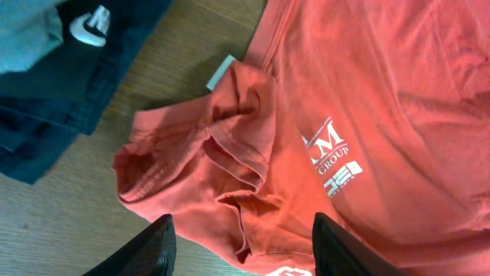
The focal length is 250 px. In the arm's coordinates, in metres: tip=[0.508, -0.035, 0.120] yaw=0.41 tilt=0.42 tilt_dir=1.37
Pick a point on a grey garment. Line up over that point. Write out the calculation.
Grey garment: pixel (31, 26)
Going straight down, the gripper lands at: (208, 162)
Gap right in the picture: about -0.091 m
Gap up in the picture: about 0.083 m
Picture right, in the arm's axes = (cos(yaw), sin(yaw)) = (cos(0.41), sin(0.41)) = (0.917, 0.399)
Picture up, in the arm's axes = (-sin(yaw), cos(yaw)) = (-0.399, 0.917)
Move = gap right * picture right + gap up * picture up = -0.091 * (0.917, 0.399) + 0.083 * (-0.399, 0.917) = (-0.117, 0.040) m
New position = tip + move = (0.508, -0.035) + (-0.117, 0.040) = (0.391, 0.005) m
Length of the move = sqrt((-0.117)^2 + 0.040^2) = 0.124 m
Lined up before the move (within 0.02 m)? 0.124 >= 0.02, so no
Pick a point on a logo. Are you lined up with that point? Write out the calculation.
Logo: pixel (97, 20)
Going straight down, the gripper lands at: (208, 162)
Gap right in the picture: about -0.069 m
Gap up in the picture: about 0.097 m
Picture right, in the arm's axes = (cos(yaw), sin(yaw)) = (cos(0.41), sin(0.41)) = (0.917, 0.399)
Picture up, in the arm's axes = (-sin(yaw), cos(yaw)) = (-0.399, 0.917)
Move = gap right * picture right + gap up * picture up = -0.069 * (0.917, 0.399) + 0.097 * (-0.399, 0.917) = (-0.102, 0.061) m
New position = tip + move = (0.508, -0.035) + (-0.102, 0.061) = (0.406, 0.026) m
Length of the move = sqrt((-0.102)^2 + 0.061^2) = 0.119 m
Lined up (within 0.02 m)? 0.119 >= 0.02, so no
